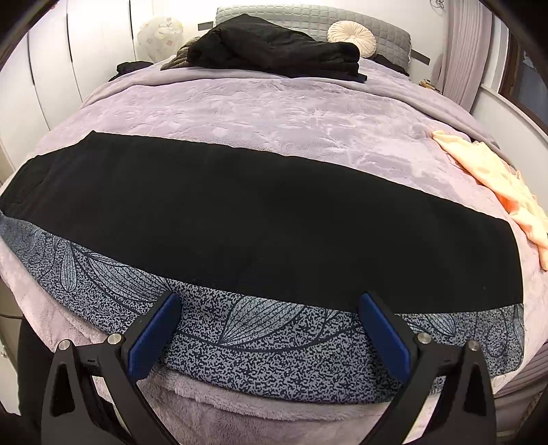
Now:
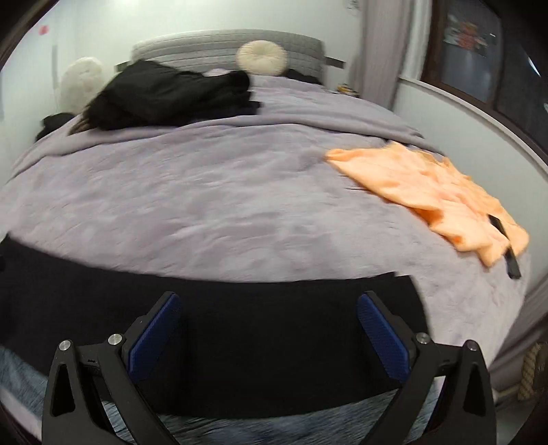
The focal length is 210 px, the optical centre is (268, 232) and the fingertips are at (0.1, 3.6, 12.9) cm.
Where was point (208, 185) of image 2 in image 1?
[340, 125]
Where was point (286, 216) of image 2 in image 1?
[414, 165]
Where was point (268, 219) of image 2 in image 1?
[403, 162]
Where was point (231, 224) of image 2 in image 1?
[375, 156]
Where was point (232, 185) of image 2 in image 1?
[363, 130]
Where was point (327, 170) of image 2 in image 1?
[435, 145]
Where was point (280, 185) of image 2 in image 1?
[402, 143]
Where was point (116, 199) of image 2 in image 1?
[242, 116]
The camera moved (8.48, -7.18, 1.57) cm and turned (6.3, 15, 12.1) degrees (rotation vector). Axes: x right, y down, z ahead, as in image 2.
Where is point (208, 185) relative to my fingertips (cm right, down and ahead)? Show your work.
Match in image 1: (340, 125)
Lens distortion: too large to triangulate
Estimated depth ≈ 28.1 cm
Right of the camera ≈ -8.4 cm
Down from the camera ≈ -6.7 cm
Offset = (right, down, depth) - fingertips = (-8.4, -6.7, 28.1) - (0.1, 3.6, 12.9) = (-8.5, -10.3, 15.2) cm
Would closing now pinch that exact spot? no
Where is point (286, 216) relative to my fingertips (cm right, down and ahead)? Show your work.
Match in image 1: (414, 165)
Lens distortion: too large to triangulate
Estimated depth ≈ 23.9 cm
Right of the camera = (x - centre x) · depth / focal length = (286 - 268) · 23.9 / 210 = 2.0 cm
Down from the camera = (y - centre y) · depth / focal length = (216 - 232) · 23.9 / 210 = -1.8 cm
Offset = (right, down, depth) - fingertips = (2.0, -1.8, 23.9) - (0.1, 3.6, 12.9) = (1.9, -5.4, 11.0) cm
Would closing now pinch that exact spot? no
